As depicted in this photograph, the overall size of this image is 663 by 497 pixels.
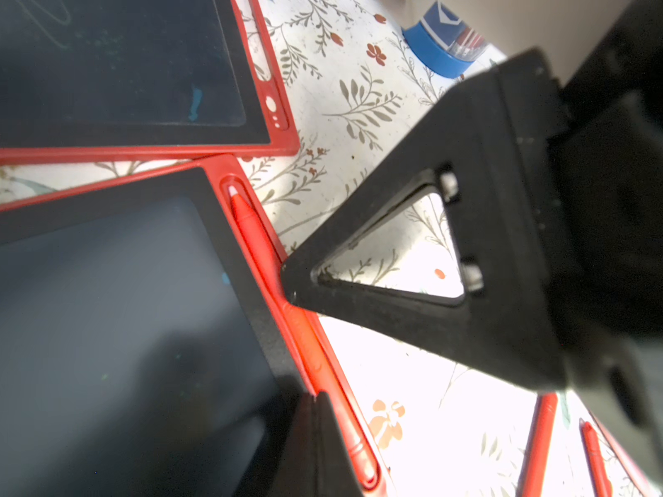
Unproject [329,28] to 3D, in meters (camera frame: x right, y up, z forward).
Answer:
(-0.002, 0.132, 0.179)

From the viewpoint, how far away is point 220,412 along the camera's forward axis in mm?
88

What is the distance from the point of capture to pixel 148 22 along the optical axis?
0.12m

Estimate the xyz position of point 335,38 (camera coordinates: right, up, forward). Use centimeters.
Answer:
(0.2, 12.6, 17.8)

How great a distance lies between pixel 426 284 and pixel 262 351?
91mm

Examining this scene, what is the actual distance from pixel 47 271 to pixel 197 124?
0.235 ft

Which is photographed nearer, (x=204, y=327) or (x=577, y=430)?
(x=204, y=327)

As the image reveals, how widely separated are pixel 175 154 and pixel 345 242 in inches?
3.01

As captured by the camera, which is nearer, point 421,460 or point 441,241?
point 421,460

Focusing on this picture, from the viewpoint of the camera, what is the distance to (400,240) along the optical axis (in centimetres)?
15.1

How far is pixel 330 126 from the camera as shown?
0.15 meters

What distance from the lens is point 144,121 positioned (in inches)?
4.04

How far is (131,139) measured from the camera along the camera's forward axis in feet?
0.32

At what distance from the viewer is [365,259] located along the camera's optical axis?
13.6cm

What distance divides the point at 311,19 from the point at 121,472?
22.2 cm

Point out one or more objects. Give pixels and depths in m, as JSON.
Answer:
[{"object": "red-framed writing tablet", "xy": [87, 322], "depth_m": 0.079}, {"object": "stylus", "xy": [249, 224], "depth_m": 0.111}]

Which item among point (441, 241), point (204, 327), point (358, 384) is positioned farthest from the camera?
point (441, 241)

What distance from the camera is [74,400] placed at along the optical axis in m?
0.07
